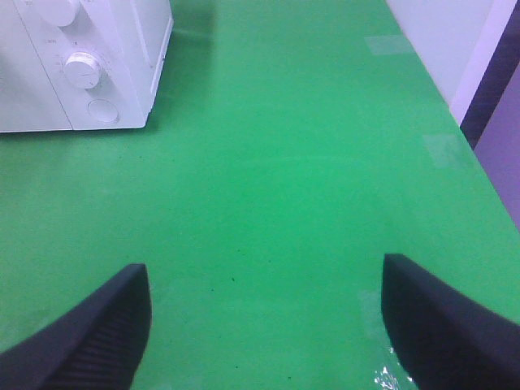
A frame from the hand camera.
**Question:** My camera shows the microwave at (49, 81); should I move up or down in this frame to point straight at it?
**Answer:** up

